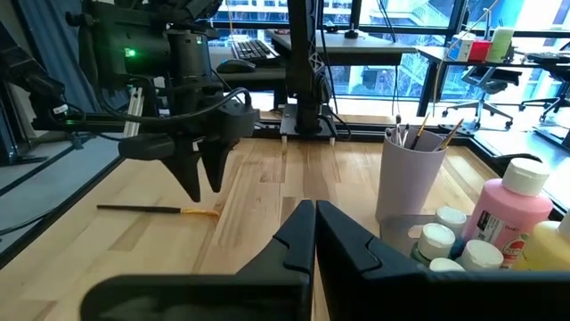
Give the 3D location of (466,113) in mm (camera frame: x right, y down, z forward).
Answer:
(1999, -532, 3278)

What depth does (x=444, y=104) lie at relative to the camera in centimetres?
335.3

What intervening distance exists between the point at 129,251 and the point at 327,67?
20.40 inches

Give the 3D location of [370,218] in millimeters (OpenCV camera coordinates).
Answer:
(119, 85, 429)

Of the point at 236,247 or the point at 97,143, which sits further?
the point at 97,143

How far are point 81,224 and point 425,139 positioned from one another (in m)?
0.48

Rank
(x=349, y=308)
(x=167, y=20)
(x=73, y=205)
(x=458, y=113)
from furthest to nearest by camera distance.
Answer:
(x=458, y=113)
(x=73, y=205)
(x=167, y=20)
(x=349, y=308)

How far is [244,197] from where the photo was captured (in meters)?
0.47

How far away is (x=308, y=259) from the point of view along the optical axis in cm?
6.2

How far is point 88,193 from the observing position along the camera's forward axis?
1.526 ft

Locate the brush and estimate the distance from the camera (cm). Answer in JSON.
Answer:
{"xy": [156, 209], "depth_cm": 42.6}

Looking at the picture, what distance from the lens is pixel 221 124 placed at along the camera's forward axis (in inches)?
12.68

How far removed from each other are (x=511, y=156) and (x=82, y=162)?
8.384ft

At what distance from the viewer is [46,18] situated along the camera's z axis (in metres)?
2.10

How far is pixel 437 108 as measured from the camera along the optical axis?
10.795ft

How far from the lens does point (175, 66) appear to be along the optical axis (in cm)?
31.8

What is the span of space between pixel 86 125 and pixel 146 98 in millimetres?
181

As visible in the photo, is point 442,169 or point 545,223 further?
point 442,169
